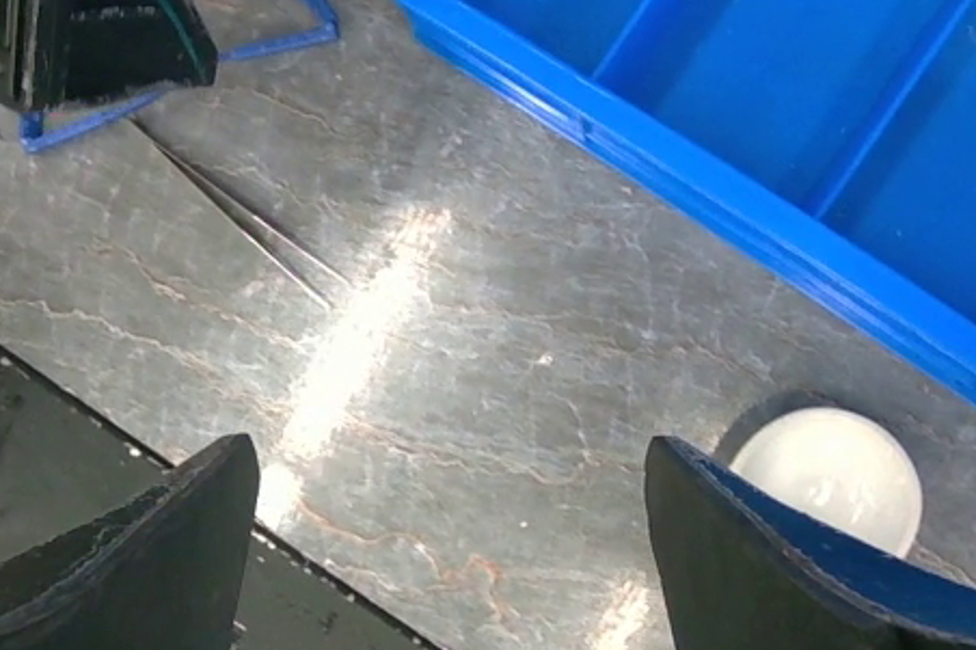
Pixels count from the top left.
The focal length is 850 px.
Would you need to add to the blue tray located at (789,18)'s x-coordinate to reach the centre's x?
no
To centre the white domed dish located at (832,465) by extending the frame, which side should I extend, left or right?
right
